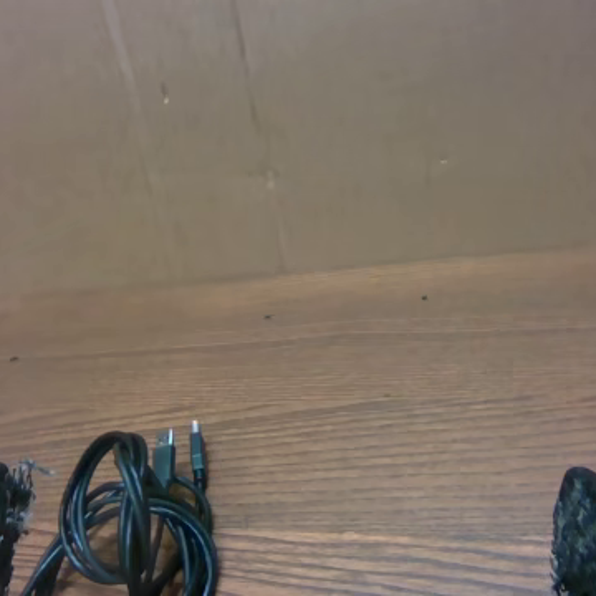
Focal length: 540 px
<question>How much farther forward along the approach axis is the small plug seen at (196,429) than the fingertips? No need to be exact.</question>
<answer>9 inches</answer>
<question>what's the side-to-side gap from the fingers to the small plug seen at (196,429)
No need to be exact.</question>
<answer>3 inches left</answer>
